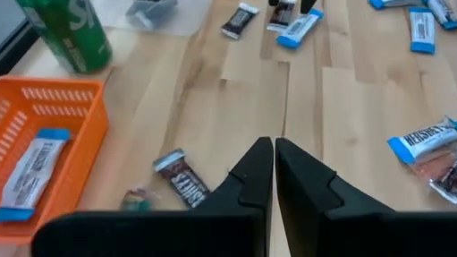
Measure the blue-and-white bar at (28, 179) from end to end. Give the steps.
Actual span ≈ 9.4 cm
Edges: (8, 221), (53, 128)
Span in pixels = √((53 − 8)² + (221 − 128)²) = 103 px
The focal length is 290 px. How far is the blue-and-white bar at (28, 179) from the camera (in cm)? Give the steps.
Depth = focal length × actual span / span in pixels = 290 × 9.4 / 103 = 26.5 cm
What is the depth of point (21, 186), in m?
0.268
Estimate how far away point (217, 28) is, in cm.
43.4
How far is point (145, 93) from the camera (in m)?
0.357
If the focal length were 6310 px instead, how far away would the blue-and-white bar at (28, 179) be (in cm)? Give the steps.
Depth = focal length × actual span / span in pixels = 6310 × 9.4 / 103 = 575.9 cm
